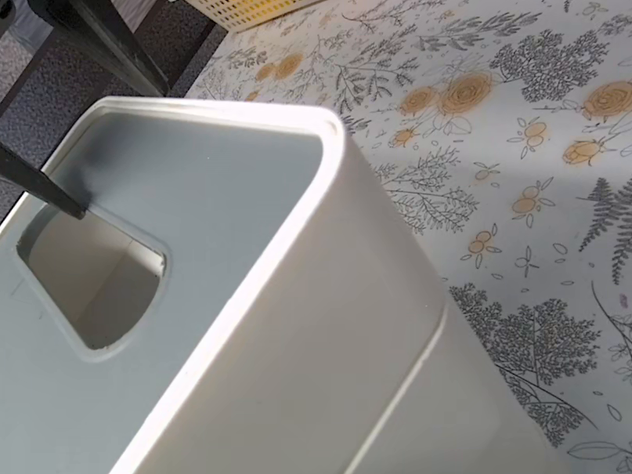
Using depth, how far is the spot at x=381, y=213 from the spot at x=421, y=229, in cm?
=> Roughly 28.8 centimeters in a straight line.
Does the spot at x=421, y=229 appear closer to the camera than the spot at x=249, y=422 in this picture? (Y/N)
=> N.
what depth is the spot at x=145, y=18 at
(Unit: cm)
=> Close to 82.8 centimeters.
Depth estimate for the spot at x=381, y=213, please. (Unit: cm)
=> That's 13.2 centimeters.
